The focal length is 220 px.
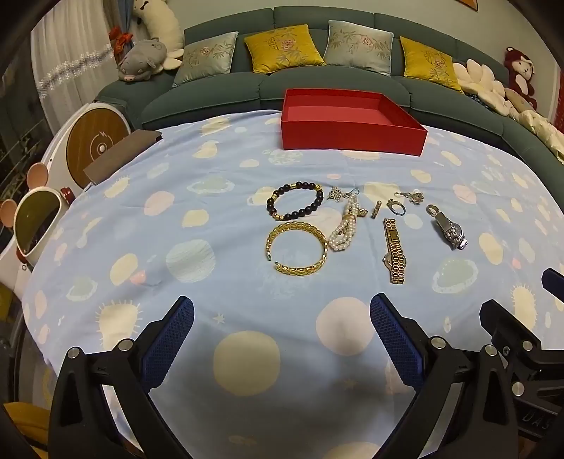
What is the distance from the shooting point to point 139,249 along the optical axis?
0.714 feet

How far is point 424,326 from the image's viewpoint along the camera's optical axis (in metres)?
0.142

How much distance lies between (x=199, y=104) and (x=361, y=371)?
1.135 m

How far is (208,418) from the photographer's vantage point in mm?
111

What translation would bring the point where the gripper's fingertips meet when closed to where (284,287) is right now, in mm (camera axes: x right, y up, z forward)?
(1, -7, 50)

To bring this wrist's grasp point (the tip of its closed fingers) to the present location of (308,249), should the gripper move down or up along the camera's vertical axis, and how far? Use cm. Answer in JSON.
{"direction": "up", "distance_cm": 2.3}

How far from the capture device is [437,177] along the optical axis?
26.4 centimetres

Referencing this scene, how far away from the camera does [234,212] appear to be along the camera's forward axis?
24.2 centimetres

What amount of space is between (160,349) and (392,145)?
1.216 ft

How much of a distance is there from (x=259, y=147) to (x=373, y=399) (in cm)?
36.0

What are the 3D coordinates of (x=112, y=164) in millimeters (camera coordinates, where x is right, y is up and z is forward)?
(-393, 168, 368)

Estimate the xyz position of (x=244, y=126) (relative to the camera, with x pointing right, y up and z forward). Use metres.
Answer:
(-0.080, 0.228, 0.406)

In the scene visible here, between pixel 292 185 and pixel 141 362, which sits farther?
pixel 292 185

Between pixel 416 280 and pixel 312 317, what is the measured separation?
0.335ft

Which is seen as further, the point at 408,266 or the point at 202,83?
the point at 202,83

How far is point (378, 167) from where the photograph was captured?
0.279 meters

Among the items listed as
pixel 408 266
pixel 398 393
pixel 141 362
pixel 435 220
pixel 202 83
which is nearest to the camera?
pixel 141 362

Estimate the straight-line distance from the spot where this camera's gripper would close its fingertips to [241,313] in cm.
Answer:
5.7

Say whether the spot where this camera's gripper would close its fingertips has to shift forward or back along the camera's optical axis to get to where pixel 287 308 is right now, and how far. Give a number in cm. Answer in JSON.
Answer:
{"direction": "forward", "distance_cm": 3.8}

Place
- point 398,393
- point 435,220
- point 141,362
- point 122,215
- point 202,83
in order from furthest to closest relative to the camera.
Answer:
point 202,83, point 122,215, point 435,220, point 398,393, point 141,362

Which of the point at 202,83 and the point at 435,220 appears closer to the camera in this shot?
the point at 435,220

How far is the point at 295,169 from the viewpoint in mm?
289

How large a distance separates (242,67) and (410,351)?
153.0 centimetres

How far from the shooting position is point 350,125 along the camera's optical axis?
27.9 cm

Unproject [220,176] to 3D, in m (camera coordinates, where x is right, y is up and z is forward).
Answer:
(-0.088, 0.085, 0.293)

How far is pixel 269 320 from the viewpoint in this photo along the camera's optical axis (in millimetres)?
163

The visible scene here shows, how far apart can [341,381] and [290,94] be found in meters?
0.533
